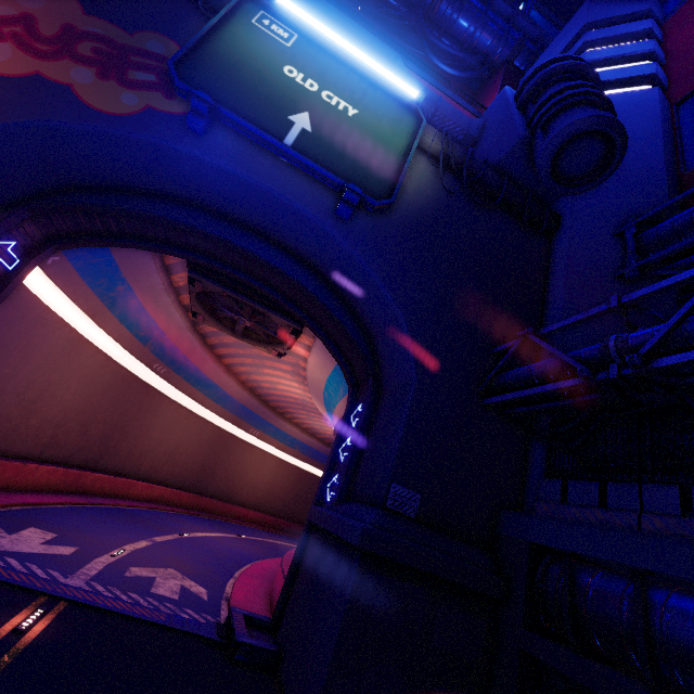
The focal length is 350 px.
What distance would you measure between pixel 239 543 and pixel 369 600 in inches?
827

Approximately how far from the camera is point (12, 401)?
15.2m

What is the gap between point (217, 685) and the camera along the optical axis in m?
7.82

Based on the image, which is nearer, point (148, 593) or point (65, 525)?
point (148, 593)

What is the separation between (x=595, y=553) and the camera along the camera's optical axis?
7516 millimetres

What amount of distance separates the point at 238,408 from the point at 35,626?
2808 cm

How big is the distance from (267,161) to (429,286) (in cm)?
674

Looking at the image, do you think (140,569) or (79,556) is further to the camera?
(140,569)

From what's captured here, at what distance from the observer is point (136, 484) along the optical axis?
25875mm

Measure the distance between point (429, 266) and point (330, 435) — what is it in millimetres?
33352

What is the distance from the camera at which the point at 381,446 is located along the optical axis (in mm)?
10773

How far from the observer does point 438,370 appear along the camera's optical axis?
11109mm

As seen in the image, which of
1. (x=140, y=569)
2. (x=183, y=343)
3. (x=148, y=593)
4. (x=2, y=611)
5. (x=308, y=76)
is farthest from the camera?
(x=183, y=343)

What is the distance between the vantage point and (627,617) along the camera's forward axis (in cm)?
681

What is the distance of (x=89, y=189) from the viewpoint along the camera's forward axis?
447 inches

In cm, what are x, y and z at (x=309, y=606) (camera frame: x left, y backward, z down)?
(100, -927, 693)

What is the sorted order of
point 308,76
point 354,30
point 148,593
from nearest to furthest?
point 148,593 < point 308,76 < point 354,30

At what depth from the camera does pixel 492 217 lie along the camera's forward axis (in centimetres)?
1443

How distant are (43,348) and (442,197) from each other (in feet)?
61.1

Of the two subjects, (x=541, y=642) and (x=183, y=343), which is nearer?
(x=541, y=642)

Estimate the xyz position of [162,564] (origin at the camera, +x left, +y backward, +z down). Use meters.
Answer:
(7.73, -14.52, 9.09)

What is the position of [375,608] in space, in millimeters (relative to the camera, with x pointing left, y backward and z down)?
(-658, -7945, 5996)

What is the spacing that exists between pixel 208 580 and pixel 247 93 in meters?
18.4
